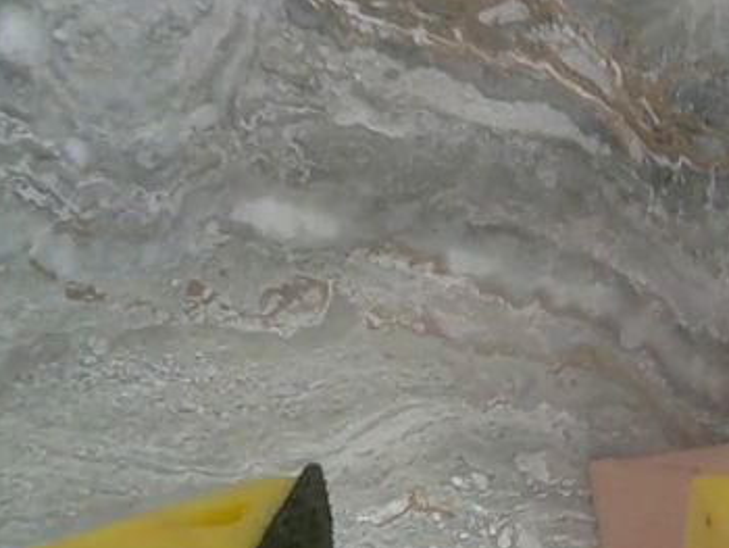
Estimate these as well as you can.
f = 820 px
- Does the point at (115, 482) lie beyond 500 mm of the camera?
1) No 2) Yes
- 1) No
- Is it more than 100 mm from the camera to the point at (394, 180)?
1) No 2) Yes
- 2) Yes
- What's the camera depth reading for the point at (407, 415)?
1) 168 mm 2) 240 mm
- 2) 240 mm
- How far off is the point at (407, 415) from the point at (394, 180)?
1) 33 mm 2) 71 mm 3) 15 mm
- 2) 71 mm
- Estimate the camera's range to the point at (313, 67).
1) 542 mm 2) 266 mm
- 2) 266 mm
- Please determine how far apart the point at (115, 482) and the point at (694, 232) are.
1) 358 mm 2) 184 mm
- 2) 184 mm
